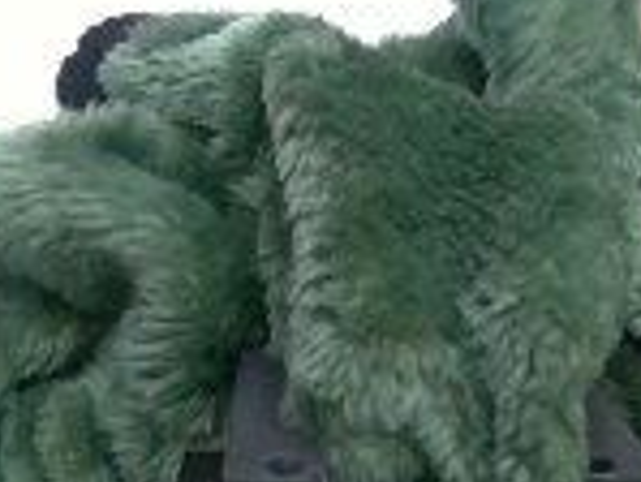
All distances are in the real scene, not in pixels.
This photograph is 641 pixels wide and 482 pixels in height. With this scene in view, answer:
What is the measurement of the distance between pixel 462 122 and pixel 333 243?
0.019 meters

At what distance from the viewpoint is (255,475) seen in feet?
0.247

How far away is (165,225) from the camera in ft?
0.314

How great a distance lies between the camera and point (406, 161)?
9.0 cm

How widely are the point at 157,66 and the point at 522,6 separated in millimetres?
46

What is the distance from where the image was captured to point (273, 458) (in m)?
0.078

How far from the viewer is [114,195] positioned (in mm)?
97

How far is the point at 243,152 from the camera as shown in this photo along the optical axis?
0.100 meters

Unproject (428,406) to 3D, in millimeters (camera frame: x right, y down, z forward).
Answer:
(9, 14, 78)

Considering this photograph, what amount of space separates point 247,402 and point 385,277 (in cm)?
1.8

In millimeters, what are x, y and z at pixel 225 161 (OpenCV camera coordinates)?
(-10, -8, 101)

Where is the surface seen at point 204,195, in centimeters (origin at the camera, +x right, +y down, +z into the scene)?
(-1.3, -0.5, 10.2)

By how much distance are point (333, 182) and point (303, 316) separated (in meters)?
0.013

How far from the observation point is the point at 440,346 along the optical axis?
81 mm

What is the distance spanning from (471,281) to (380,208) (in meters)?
0.011

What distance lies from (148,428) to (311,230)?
0.086 ft

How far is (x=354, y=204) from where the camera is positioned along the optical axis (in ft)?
0.282

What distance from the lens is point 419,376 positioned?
0.258 ft
